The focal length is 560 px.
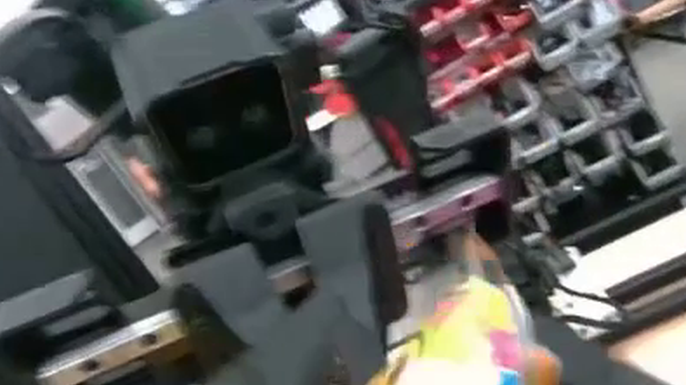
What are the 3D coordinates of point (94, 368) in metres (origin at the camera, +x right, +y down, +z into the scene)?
(-0.078, 0.056, 0.176)

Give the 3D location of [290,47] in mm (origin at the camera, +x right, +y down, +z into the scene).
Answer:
(-16, -44, 172)

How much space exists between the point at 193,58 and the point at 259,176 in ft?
0.152

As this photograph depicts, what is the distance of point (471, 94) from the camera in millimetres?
2199

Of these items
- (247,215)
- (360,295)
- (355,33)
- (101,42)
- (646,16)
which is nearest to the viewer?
(360,295)

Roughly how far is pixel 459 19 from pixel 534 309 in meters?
1.702

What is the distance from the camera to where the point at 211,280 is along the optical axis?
16.7 cm

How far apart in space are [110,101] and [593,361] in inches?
8.01

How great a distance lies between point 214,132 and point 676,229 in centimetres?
69.6

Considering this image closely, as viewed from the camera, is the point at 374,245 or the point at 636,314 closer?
the point at 374,245

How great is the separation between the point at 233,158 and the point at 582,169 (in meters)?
2.214

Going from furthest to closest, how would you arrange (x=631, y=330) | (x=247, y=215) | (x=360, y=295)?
(x=631, y=330) > (x=247, y=215) > (x=360, y=295)

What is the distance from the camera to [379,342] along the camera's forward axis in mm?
156

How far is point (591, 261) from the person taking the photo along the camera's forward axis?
0.737 metres

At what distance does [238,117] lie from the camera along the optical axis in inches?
6.95

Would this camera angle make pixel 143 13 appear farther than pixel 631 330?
No

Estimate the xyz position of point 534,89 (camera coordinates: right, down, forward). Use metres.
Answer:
(0.751, -0.404, 2.206)

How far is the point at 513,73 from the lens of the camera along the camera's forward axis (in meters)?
2.170

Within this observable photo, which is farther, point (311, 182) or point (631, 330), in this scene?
point (631, 330)

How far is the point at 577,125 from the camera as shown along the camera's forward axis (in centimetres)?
217.6

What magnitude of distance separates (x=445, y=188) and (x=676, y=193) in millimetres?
2237

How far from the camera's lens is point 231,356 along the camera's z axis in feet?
0.564

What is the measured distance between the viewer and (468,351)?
0.074 meters
